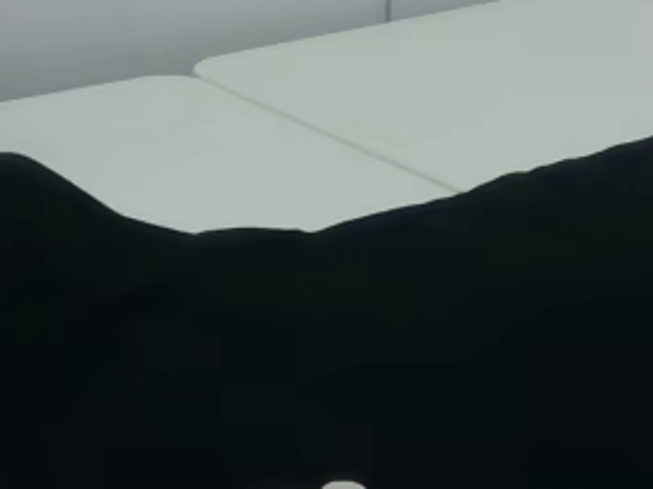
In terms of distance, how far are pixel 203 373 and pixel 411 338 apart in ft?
0.26

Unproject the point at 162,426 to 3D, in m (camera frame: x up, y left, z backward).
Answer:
(-0.059, 0.053, -0.469)

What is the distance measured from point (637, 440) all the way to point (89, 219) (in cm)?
27.2

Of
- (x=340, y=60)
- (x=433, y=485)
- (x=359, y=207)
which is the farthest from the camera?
(x=340, y=60)

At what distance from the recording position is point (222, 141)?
770 millimetres

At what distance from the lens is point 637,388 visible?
0.50 m

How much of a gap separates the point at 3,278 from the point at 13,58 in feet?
1.18

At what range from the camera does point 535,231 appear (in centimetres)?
62.6

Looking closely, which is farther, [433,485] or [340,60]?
[340,60]

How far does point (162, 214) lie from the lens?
670mm

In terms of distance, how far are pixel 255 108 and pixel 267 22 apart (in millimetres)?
178

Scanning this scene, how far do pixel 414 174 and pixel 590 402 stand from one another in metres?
0.25

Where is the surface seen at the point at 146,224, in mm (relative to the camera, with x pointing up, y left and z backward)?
(9, 80, -632)

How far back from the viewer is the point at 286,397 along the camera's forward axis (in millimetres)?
486

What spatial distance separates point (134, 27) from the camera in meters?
0.93

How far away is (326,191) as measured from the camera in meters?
0.69

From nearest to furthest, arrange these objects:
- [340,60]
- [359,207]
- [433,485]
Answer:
[433,485] → [359,207] → [340,60]

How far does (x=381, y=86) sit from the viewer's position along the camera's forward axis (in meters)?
0.86

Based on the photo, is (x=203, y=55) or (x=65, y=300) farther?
(x=203, y=55)

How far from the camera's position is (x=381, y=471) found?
0.45 meters

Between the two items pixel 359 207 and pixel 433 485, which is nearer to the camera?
pixel 433 485

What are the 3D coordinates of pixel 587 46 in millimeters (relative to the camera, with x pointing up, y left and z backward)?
(128, -168, -935)

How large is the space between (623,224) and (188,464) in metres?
0.26
